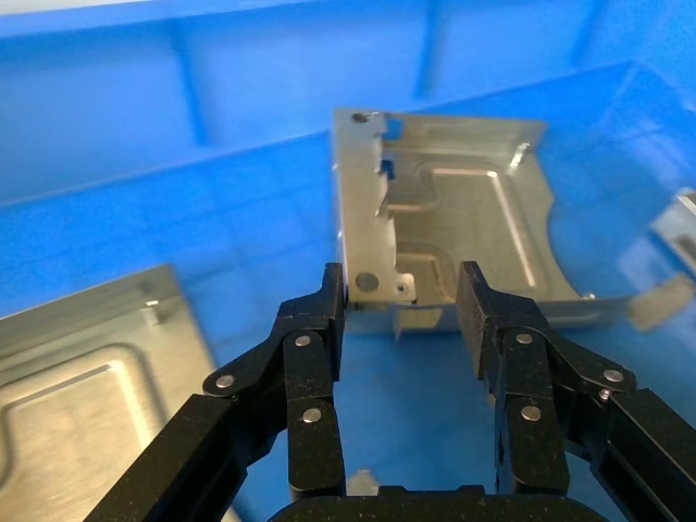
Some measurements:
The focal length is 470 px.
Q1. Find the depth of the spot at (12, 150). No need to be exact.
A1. Estimated at 19 centimetres.

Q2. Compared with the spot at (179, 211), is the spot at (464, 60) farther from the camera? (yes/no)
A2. yes

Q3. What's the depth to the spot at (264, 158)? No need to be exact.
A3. It's about 24 centimetres away.

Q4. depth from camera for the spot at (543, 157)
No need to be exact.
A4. That's 25 centimetres.

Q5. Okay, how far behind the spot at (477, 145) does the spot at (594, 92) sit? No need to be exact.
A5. The spot at (594, 92) is 5 centimetres farther back.

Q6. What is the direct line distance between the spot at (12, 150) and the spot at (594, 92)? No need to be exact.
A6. Approximately 31 centimetres.

